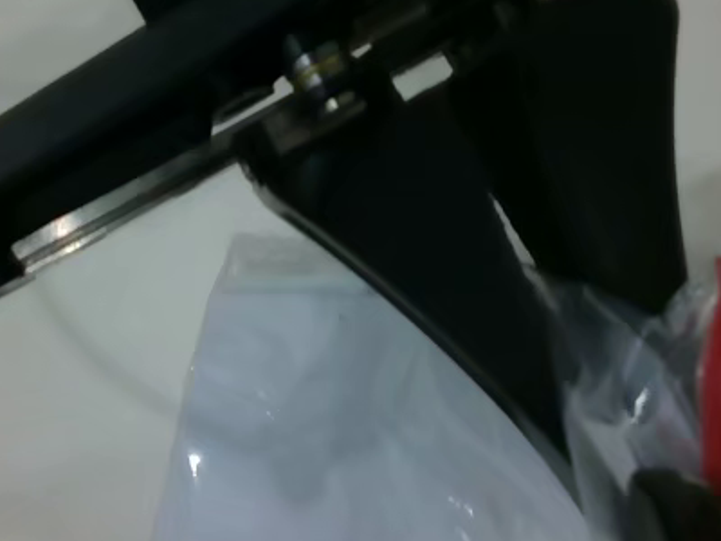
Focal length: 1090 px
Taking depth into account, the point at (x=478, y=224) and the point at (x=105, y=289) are 0.204m apart.
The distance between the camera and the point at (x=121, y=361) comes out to 0.315m.
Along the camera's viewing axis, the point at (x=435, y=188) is 0.142m out.
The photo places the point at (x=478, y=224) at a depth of 0.144m.
